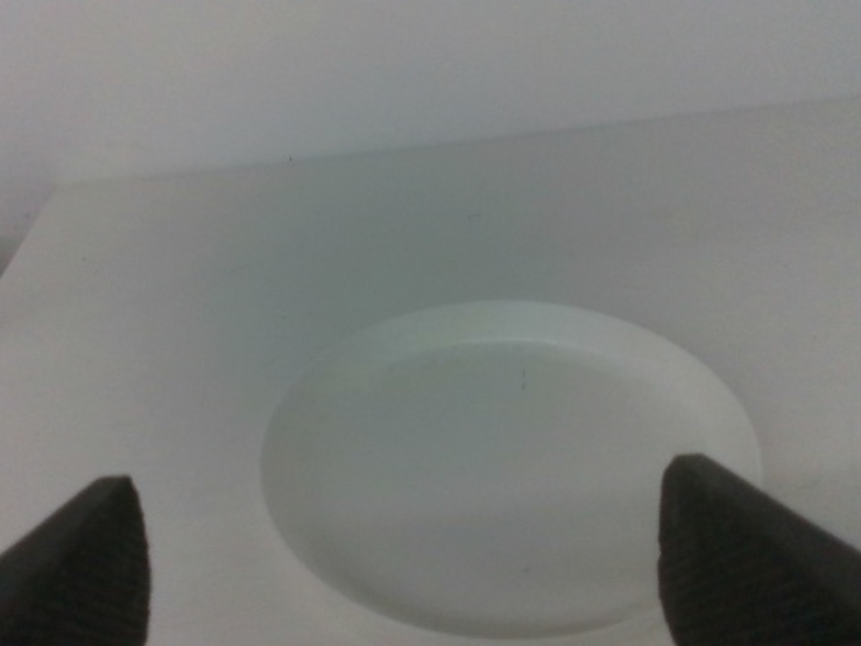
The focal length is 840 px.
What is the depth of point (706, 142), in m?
0.609
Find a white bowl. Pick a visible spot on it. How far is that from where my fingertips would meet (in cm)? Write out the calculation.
Where the fingertips would meet: at (410, 530), depth ≈ 11.9 cm
White bowl: at (510, 463), depth ≈ 34.0 cm
Ahead = object depth - fingertip depth = 34.0 - 11.9 = 22.1 cm
Right of the fingertips ≈ 4.8 cm
Down from the fingertips ≈ 3.1 cm
Total distance = sqrt(ahead^2 + right^2 + down^2) = sqrt(22.1^2 + 4.8^2 + 3.1^2) = 22.8 cm
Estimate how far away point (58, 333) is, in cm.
46.3
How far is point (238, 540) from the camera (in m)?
0.319
